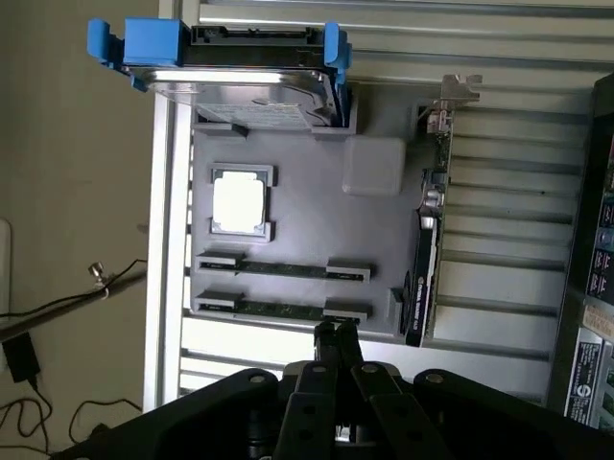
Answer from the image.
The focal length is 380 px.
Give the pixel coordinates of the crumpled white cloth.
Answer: Not in this picture.
Give a pixel on the inner ram stick, and its distance along the optical axis in m.
Answer: x=283, y=271, 0.32 m
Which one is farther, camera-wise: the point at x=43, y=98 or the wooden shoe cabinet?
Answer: Not visible.
Any outer ram stick in view? Yes or no?
Answer: Yes.
Depth estimate for the point at x=514, y=225, please. In m, please. A rough figure will do.
Answer: 0.31 m.
depth of the point at x=366, y=206
In m, please. A rough figure will do.
Answer: 0.31 m.
